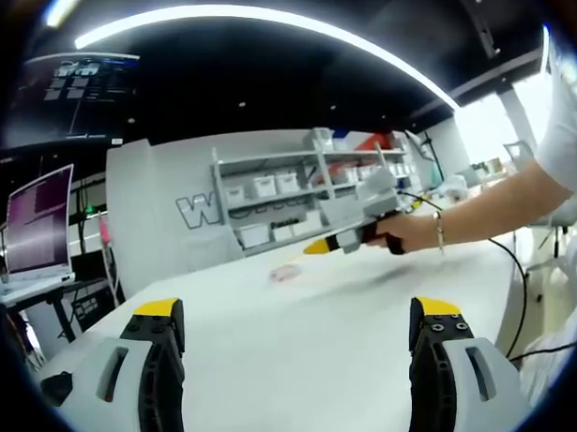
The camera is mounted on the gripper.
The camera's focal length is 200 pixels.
closest to lens, the surface at (369, 320) or the surface at (246, 233)	The surface at (369, 320).
depth of the surface at (131, 139)	2.1 meters.
the surface at (308, 207) distance to camera	3.5 meters.
